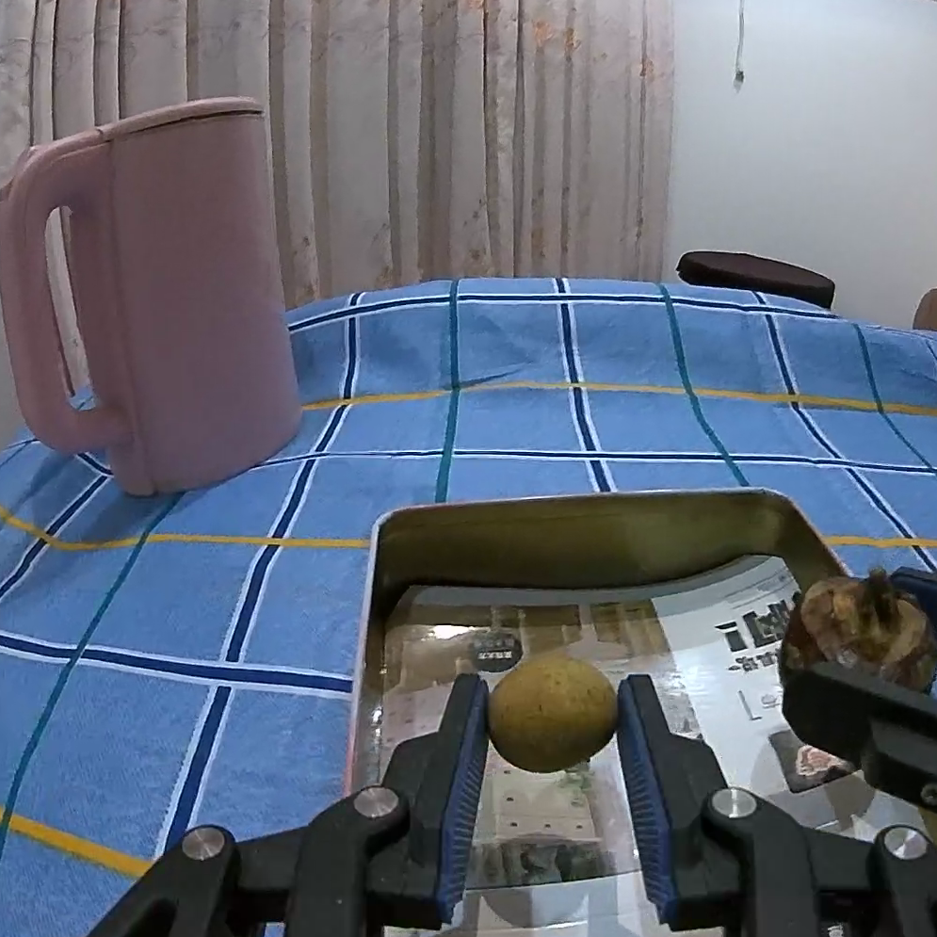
With y pointing up, when moving the mouse from the tall pink jug to the small round tan fruit at (554,715), is the vertical offset negative or positive?
Negative
Which way, left or right in the image, would the brown fruit at (863,635) be shoved if the tall pink jug were pushed straight into it?
Right
In a horizontally flipped copy of this photo, which side would the tall pink jug be on compared with the small round tan fruit at (554,715), left or right?
Right
Which piece, right or left, would the small round tan fruit at (554,715) land in if the picture were sliced top to bottom at a point between the brown fruit at (863,635) and the small round tan fruit at (554,715)?
Left
